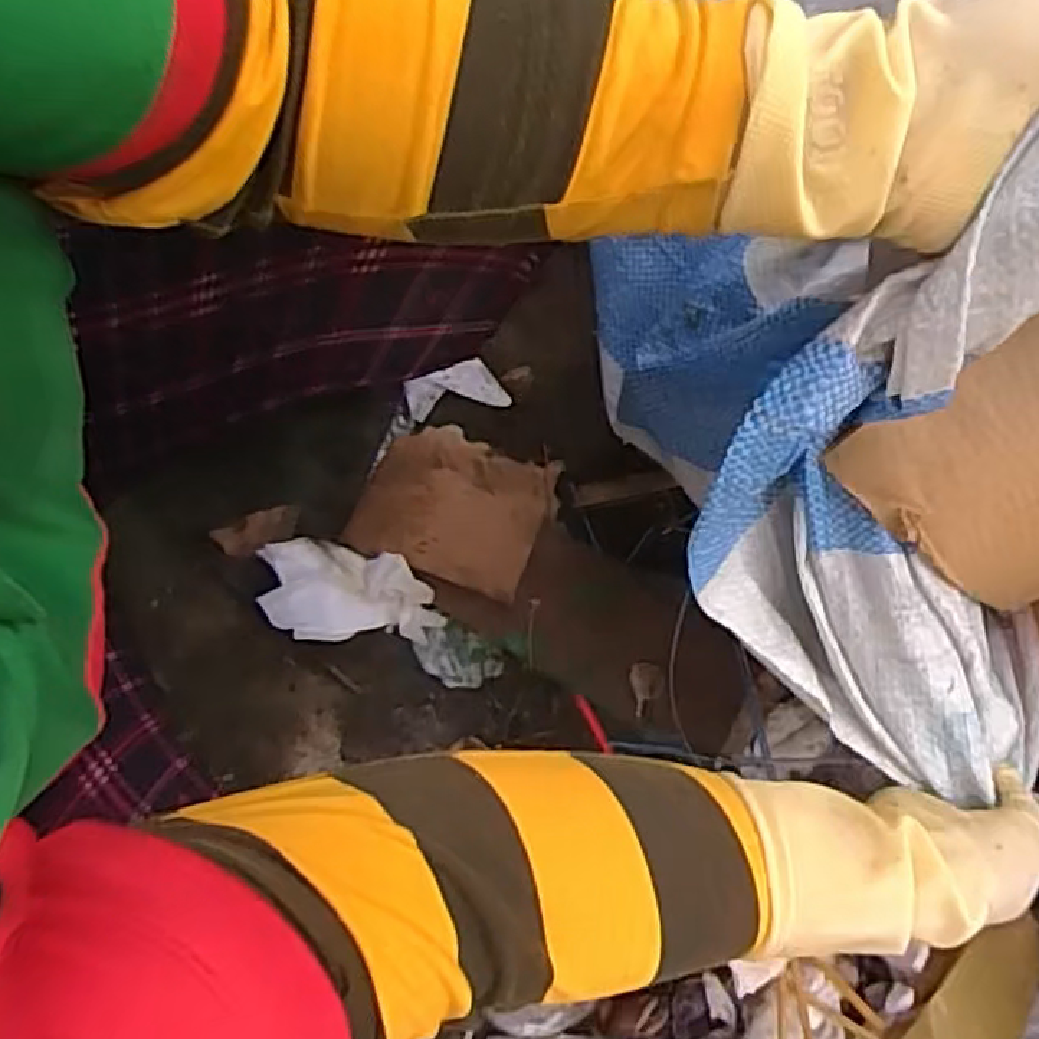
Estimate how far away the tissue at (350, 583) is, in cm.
70.3
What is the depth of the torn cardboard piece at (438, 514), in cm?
74.9
